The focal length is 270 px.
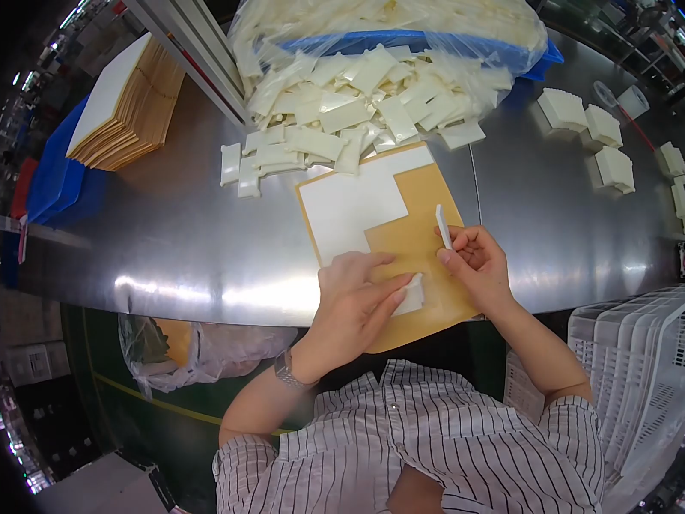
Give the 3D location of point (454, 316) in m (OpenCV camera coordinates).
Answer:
(0.158, 0.084, 0.344)

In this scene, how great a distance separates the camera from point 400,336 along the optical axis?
0.359 metres

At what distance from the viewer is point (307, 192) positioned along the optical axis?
1.263ft

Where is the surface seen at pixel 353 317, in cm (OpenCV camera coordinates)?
(1.1, 6.4, 27.6)

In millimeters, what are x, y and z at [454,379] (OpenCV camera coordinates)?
(206, 228, 422)

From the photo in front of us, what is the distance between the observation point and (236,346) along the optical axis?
73.4 centimetres

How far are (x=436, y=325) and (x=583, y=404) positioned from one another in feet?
0.839

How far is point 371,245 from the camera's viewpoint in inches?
14.60

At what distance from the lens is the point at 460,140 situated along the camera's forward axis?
0.368m

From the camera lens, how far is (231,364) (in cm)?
89.0

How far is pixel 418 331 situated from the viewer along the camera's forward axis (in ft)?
1.159

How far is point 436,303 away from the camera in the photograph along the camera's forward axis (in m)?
0.349

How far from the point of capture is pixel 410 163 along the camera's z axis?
370mm
